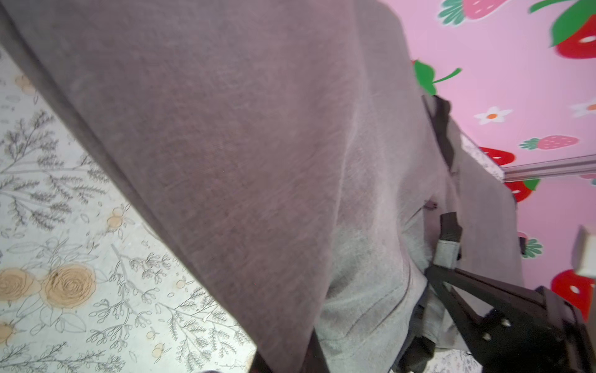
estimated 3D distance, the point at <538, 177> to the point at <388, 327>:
80.7 cm.
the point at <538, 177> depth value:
61.6 cm.
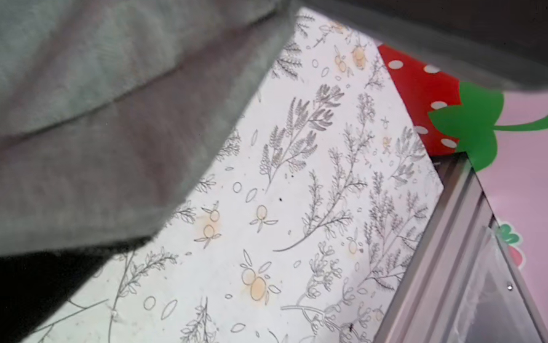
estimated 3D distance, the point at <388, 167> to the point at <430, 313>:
11.5 cm.
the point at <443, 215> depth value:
38.4 cm.
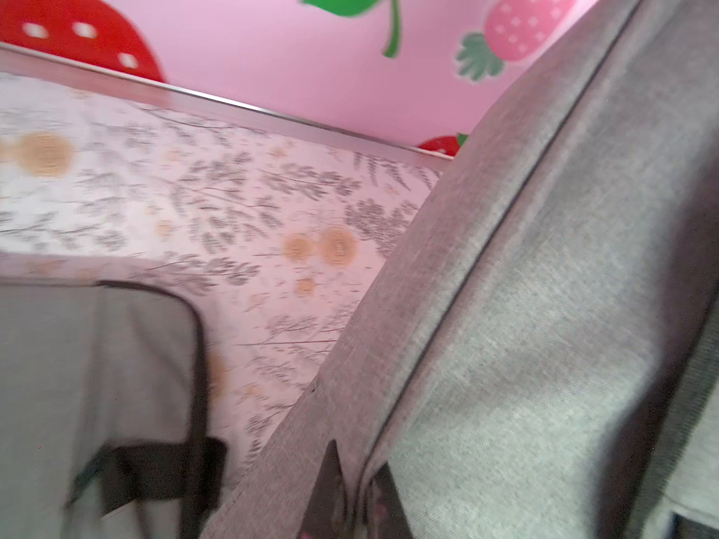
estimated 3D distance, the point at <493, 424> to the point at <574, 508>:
4.0 cm.
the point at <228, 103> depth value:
30.6 cm.
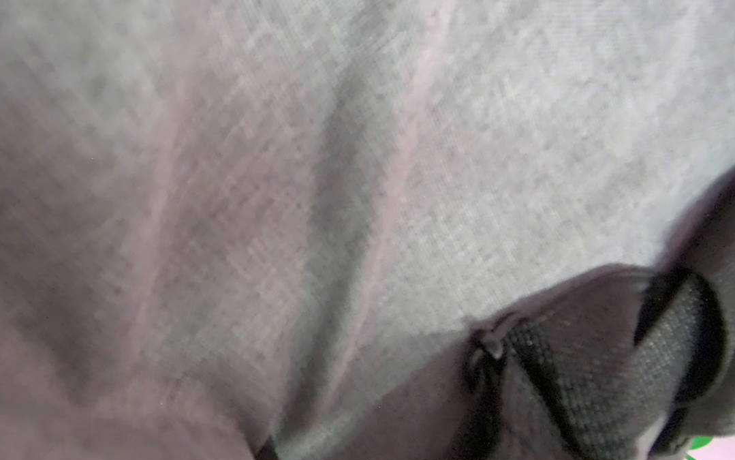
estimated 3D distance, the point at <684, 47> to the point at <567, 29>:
3.0 cm.
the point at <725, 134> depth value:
11.7 cm.
